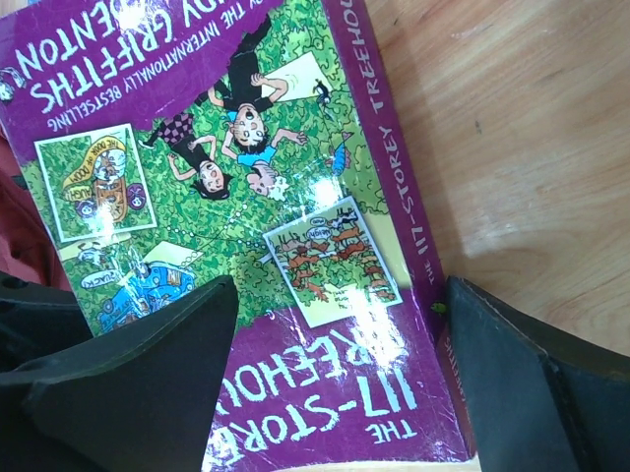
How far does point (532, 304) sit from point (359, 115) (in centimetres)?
8.1

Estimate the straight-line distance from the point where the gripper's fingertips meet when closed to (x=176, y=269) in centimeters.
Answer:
5.8

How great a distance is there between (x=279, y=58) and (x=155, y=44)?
0.147 feet

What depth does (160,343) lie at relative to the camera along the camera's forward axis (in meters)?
0.090

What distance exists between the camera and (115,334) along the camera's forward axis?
0.310 ft

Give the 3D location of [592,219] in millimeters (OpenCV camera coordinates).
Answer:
(77, -4, 111)

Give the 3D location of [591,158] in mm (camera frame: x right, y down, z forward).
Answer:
(73, -20, 106)

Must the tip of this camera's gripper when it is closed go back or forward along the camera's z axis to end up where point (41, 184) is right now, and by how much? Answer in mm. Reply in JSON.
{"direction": "forward", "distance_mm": 22}

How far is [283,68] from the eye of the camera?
12.6cm

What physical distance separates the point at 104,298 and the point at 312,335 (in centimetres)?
8.9

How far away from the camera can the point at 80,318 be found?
188 mm

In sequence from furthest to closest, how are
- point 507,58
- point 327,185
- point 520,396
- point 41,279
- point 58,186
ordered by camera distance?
point 41,279
point 58,186
point 327,185
point 507,58
point 520,396

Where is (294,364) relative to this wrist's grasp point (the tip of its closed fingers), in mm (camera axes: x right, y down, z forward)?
(-12, 30, 7)

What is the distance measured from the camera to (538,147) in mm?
113

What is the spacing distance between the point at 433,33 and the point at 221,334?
11.0cm

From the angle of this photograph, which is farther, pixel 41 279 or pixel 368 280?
pixel 41 279

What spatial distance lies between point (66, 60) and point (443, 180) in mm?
138

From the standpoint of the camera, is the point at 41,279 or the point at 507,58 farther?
the point at 41,279

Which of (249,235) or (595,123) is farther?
(249,235)

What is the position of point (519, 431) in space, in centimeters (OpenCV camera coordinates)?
(4.3, 4.1, 8.6)

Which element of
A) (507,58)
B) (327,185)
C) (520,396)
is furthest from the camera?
(327,185)

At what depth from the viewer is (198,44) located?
0.135m

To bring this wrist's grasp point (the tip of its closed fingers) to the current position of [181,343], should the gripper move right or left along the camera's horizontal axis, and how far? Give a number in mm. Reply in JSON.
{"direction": "left", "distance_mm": 35}

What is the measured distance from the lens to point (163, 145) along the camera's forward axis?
14.9 cm

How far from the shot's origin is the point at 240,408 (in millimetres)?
172

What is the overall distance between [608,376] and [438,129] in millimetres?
91

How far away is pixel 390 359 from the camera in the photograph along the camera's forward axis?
0.141 meters
